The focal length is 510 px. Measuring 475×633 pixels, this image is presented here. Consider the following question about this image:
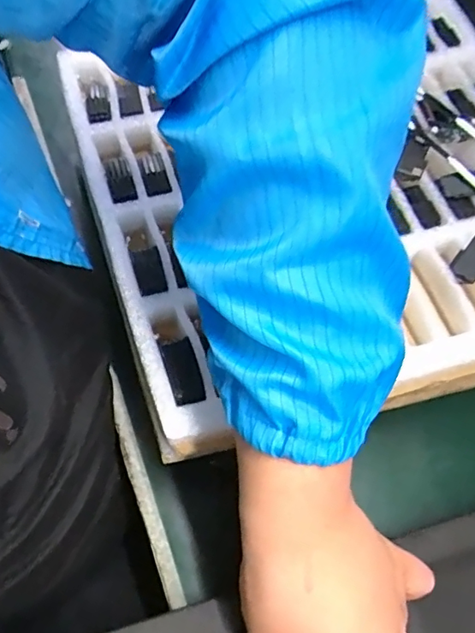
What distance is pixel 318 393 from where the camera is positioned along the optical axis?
0.210 m

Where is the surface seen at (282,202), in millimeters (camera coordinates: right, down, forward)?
(16, -41, 196)

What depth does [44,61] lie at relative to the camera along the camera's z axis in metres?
0.411

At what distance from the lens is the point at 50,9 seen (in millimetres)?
194

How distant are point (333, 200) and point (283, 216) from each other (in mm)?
18

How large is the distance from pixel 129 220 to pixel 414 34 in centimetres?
20.7

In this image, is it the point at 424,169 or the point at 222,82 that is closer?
the point at 222,82

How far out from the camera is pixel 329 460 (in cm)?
22.0

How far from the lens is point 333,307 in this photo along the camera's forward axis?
208 millimetres

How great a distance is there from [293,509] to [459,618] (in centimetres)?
20.0

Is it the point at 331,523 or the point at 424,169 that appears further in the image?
the point at 424,169

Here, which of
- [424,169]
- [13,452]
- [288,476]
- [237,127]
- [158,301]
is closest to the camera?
[237,127]

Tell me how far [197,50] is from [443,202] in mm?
251

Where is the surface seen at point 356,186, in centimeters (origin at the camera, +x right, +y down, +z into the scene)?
(4.0, -4.4, 18.9)

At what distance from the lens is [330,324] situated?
0.210 metres

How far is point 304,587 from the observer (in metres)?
0.229

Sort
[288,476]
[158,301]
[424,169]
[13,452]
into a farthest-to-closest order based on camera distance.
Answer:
1. [424,169]
2. [158,301]
3. [13,452]
4. [288,476]

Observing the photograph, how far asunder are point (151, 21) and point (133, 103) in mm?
218

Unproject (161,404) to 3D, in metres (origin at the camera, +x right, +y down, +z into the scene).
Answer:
(-0.045, 0.052, 0.286)

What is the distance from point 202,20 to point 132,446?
0.275 meters

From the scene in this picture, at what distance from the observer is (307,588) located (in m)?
0.229

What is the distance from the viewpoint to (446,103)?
437 mm

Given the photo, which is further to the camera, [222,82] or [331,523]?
[331,523]
